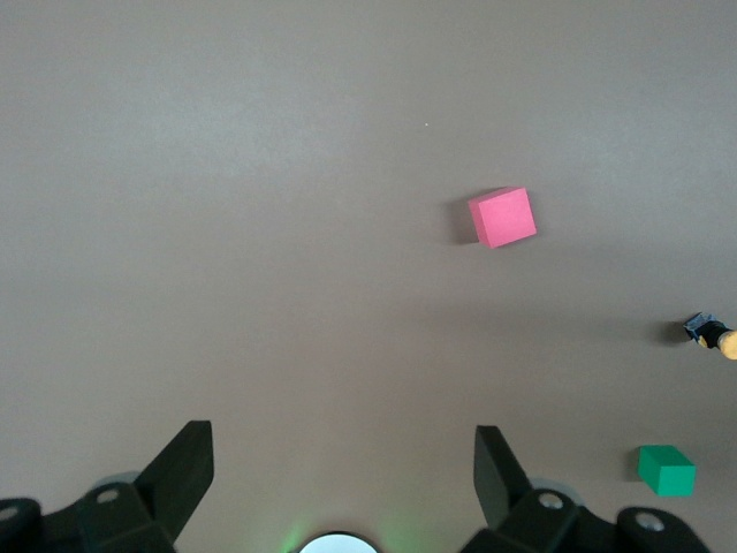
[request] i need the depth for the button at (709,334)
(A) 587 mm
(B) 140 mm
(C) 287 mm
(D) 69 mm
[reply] (A) 587 mm
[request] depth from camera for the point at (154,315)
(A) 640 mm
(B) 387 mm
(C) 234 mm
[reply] (A) 640 mm
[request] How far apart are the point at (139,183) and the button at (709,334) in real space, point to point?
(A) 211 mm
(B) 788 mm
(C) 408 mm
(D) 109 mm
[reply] (B) 788 mm
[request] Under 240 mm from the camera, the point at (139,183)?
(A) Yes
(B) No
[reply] (B) No
